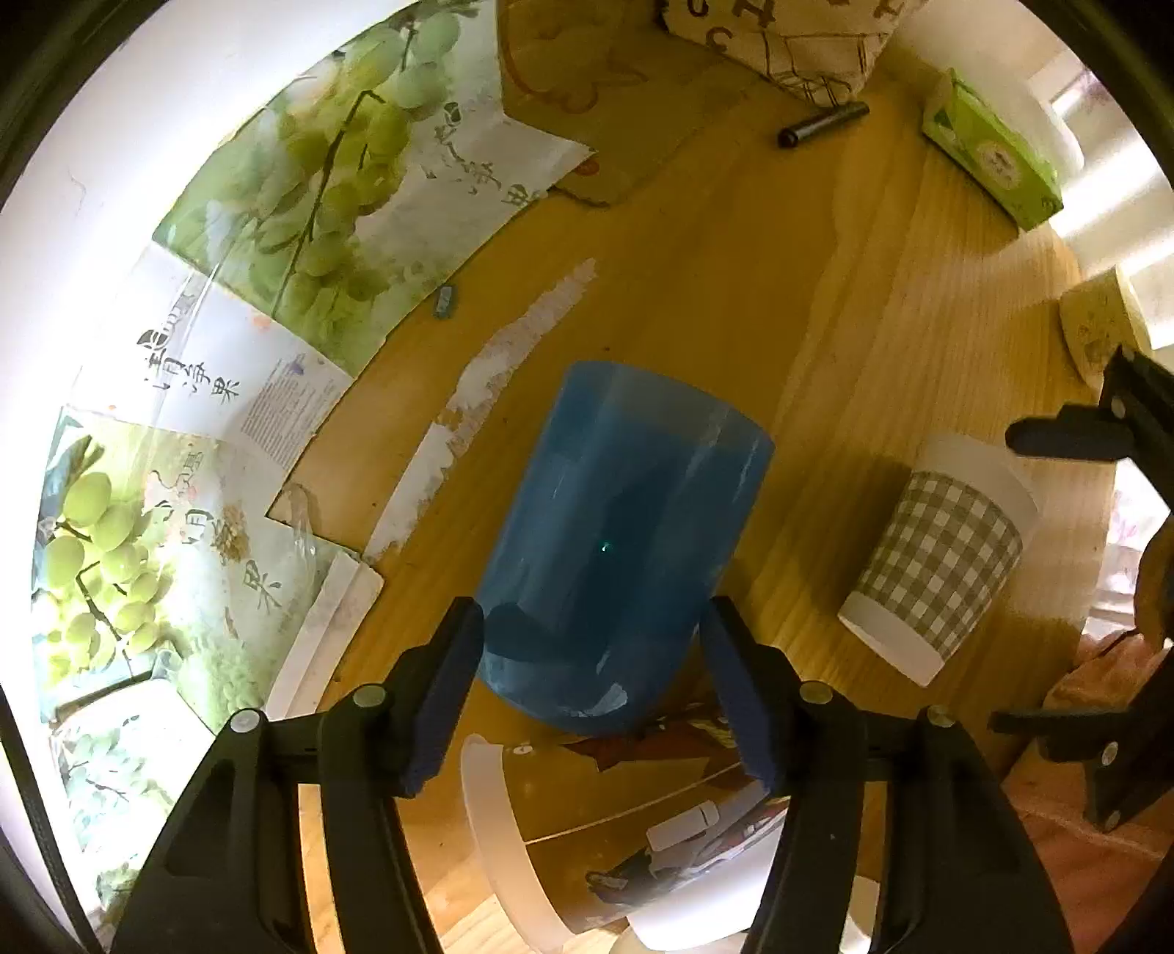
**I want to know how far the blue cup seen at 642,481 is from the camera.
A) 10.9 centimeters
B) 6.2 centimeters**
A

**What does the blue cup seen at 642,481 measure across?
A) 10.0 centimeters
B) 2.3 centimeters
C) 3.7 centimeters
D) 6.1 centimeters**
D

